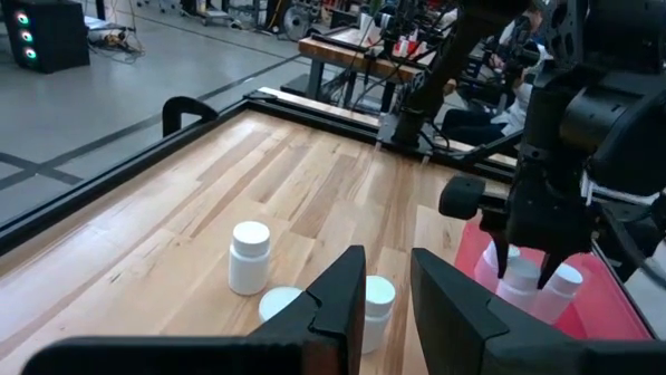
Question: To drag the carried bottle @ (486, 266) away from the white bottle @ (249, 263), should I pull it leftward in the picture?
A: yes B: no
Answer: B

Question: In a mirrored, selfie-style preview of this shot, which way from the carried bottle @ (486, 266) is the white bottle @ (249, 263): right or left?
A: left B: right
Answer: B

